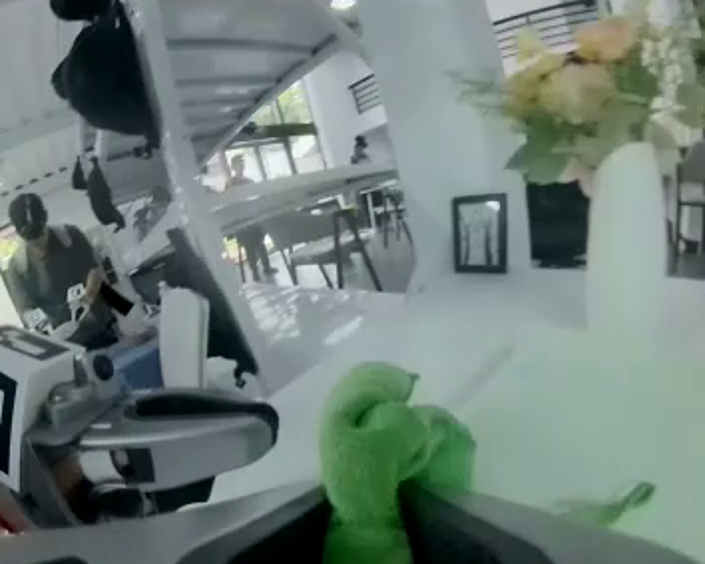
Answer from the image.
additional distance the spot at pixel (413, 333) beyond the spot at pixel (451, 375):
12 cm.
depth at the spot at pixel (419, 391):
29 cm.
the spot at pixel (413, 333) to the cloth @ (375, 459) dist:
34 cm.
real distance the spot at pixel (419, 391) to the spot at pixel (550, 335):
18 cm.
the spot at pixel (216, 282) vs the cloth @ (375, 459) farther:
The spot at pixel (216, 282).
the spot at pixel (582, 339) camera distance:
28 cm.
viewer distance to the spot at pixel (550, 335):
31 cm.
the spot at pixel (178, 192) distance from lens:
41 cm.
